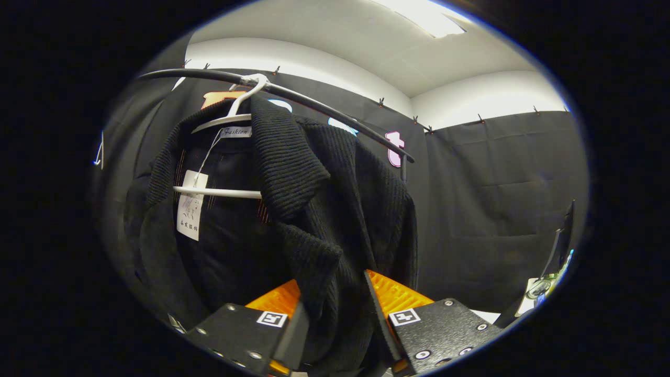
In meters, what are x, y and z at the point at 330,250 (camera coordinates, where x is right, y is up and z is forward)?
(-0.004, -0.039, 0.095)

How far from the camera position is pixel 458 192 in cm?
97.5

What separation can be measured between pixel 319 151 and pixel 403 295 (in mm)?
143

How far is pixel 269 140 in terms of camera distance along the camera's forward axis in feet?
0.39

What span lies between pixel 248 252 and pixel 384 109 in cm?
124.5

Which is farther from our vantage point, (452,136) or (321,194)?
(452,136)

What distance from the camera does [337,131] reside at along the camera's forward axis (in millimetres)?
147

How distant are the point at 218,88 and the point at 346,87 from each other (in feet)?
4.69

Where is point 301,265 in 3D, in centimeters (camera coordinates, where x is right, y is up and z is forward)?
(-2.3, -5.3, 9.7)

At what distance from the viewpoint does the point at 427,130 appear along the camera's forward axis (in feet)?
4.13

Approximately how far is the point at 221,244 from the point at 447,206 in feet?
4.19

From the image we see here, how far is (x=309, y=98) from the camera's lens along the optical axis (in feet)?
0.73

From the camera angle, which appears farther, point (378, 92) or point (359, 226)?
point (378, 92)

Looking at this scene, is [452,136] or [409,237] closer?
[409,237]

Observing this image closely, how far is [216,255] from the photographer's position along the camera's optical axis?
16.6 cm

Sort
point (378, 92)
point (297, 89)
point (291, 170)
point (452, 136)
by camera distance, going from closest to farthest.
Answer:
point (291, 170) < point (297, 89) < point (452, 136) < point (378, 92)

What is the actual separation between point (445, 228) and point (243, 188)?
1.24 meters

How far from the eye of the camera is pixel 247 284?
0.16m

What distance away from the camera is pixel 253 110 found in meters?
0.13

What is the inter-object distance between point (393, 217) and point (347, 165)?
6.4 centimetres

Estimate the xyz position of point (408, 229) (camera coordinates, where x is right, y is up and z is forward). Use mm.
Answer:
(64, -37, 137)

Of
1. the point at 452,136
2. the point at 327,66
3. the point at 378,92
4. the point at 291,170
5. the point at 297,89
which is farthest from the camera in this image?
the point at 378,92

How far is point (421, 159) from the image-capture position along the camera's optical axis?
1142mm
